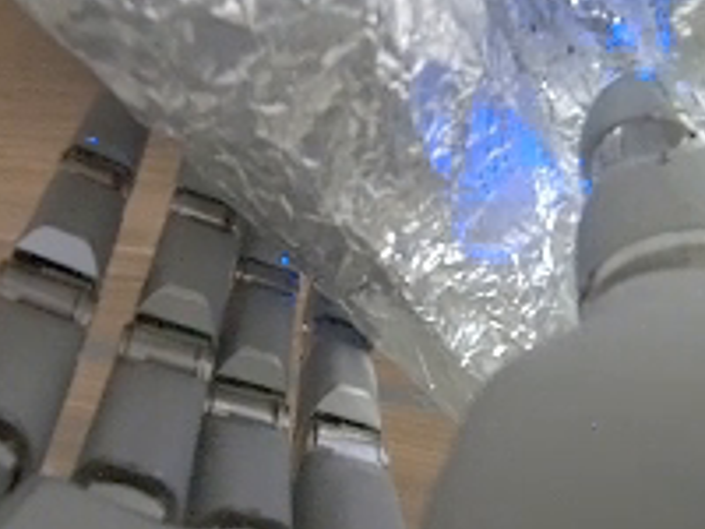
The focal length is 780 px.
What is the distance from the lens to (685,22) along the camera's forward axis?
0.135 metres

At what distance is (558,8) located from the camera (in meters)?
0.139

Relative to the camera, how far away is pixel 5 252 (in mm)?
296

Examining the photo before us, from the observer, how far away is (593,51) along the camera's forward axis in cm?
14.2

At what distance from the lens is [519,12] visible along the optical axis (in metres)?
0.140
